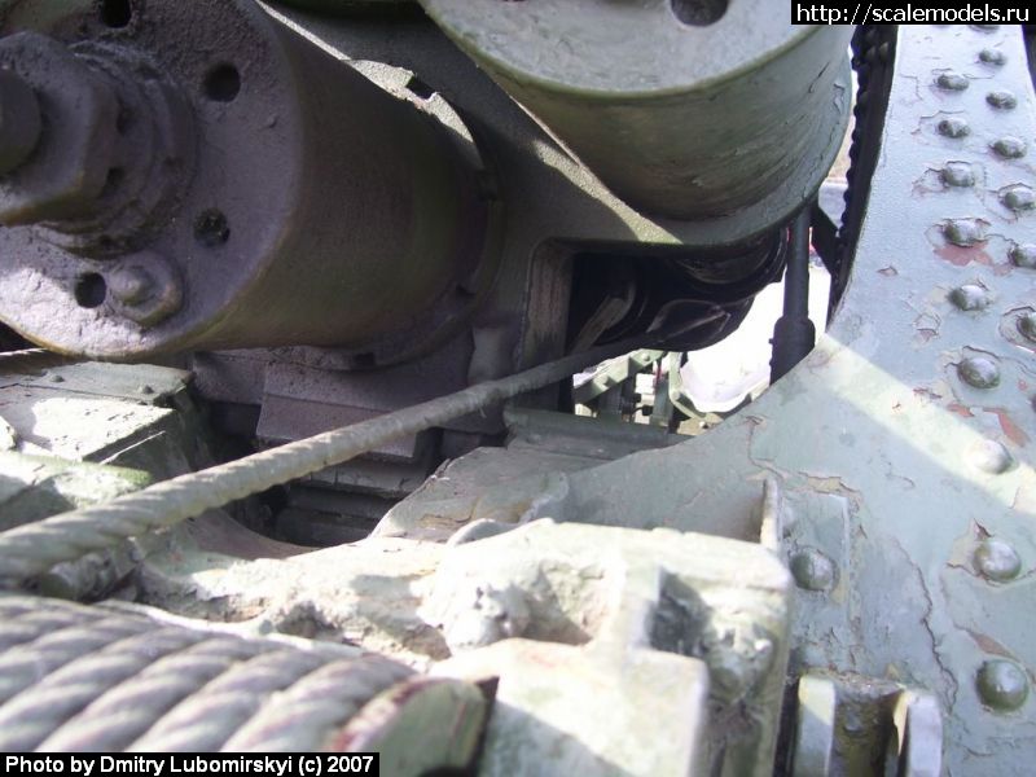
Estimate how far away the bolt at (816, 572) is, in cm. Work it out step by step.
Endpoints: (791, 569), (836, 570)
True size ≈ 3.2 cm
Size in the image = √((836 - 791)² + (570 - 569)²) = 45 px
Focal length ≈ 1110 px
Depth = focal length × true size / size in the image = 1110 × 3.2 / 45 = 78.9 cm
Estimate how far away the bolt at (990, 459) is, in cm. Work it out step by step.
Endpoints: (969, 457), (1011, 457)
True size ≈ 3.2 cm
Size in the image = 1011 - 969 = 42 px
Depth = focal length × true size / size in the image = 1110 × 3.2 / 42 = 84.6 cm
